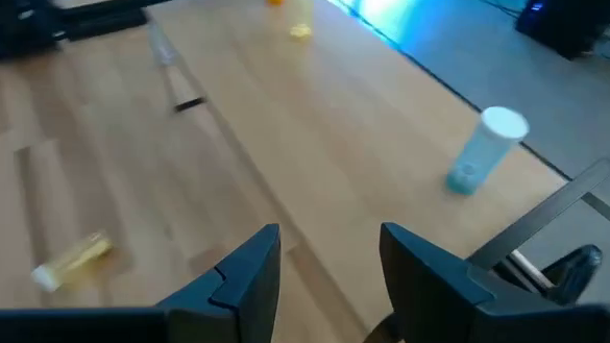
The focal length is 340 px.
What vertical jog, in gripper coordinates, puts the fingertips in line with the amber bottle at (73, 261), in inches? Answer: It's 5.5 in down.
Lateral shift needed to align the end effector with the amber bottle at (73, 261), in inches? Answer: Probably 9.6 in left.
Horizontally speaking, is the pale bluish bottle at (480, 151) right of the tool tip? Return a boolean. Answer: true
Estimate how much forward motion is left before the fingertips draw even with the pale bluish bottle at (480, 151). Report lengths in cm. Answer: I'd say 10.6 cm.
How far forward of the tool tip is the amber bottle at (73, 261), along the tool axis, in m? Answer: 0.191 m more.
